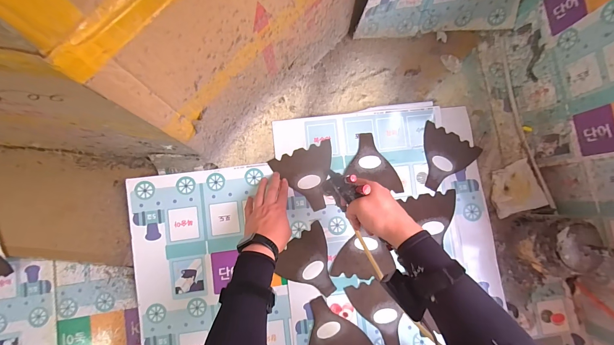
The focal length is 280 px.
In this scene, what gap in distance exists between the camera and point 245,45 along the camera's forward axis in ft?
1.310

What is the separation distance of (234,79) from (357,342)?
21.79 inches

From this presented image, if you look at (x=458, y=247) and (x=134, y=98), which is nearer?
(x=134, y=98)

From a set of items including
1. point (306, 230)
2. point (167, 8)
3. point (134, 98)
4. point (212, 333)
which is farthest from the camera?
point (306, 230)

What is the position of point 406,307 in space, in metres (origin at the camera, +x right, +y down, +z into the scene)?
(0.142, 0.191, 0.395)

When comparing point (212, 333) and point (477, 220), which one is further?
point (477, 220)

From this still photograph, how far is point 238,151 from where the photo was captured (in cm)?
59.6

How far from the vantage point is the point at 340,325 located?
0.570m

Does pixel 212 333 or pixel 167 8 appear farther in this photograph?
pixel 212 333

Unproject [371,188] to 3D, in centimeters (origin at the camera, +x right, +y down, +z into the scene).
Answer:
(9.7, 2.4, 42.3)

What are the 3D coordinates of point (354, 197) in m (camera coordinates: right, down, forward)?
(0.075, 0.039, 0.440)

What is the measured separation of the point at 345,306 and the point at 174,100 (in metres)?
0.496

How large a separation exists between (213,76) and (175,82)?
6.6 cm

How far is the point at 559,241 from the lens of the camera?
0.486m

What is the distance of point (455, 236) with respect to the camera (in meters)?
0.598

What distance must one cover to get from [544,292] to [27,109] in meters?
0.959

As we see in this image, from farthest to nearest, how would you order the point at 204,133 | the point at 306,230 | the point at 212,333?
the point at 306,230
the point at 204,133
the point at 212,333

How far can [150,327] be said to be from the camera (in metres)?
0.567

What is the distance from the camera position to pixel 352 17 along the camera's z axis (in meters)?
0.604

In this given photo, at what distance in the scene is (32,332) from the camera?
0.570 m

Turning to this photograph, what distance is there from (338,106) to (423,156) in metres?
0.218

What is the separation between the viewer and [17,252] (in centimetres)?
57.8

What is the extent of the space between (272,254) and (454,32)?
634 mm
